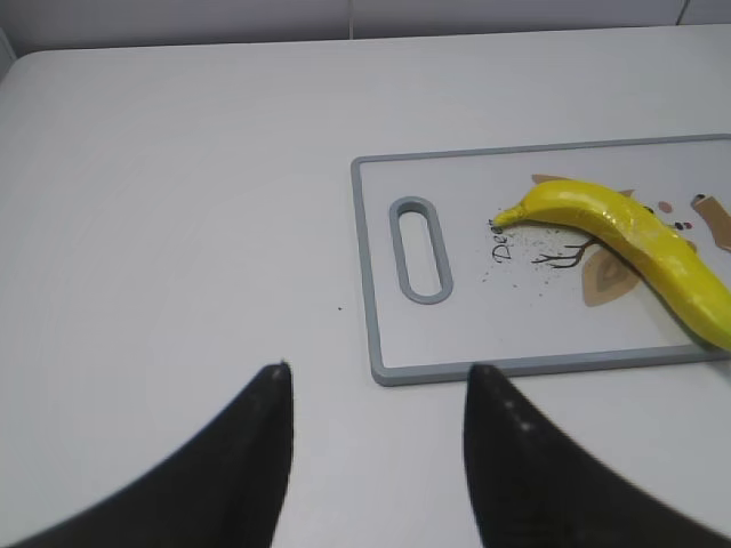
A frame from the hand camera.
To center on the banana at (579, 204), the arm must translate right.
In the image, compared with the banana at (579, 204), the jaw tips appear lower.
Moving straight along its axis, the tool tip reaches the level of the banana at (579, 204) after 0.322 m.
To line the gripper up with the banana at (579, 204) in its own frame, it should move 0.159 m right and 0.041 m down.
